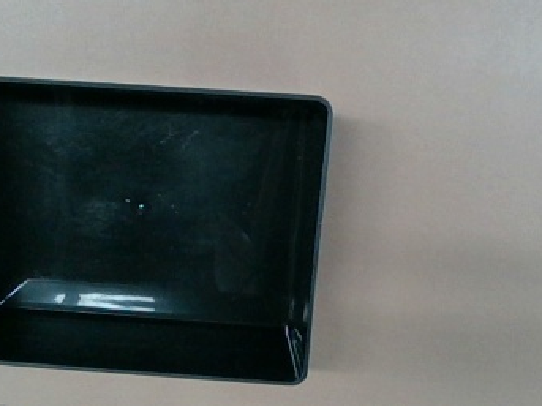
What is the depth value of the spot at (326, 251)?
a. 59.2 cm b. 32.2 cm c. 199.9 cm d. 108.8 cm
a. 59.2 cm
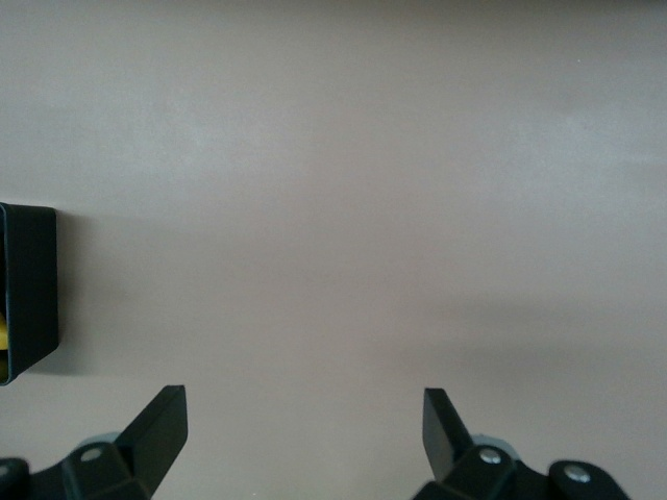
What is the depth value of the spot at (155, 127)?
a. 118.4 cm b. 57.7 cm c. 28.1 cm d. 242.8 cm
b. 57.7 cm
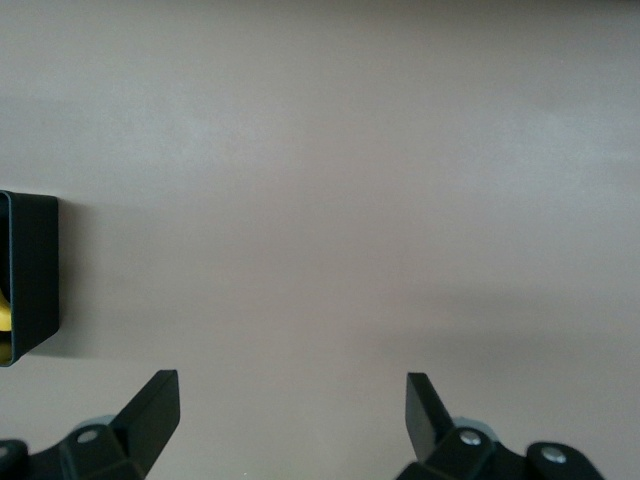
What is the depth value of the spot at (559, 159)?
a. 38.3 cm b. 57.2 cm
b. 57.2 cm
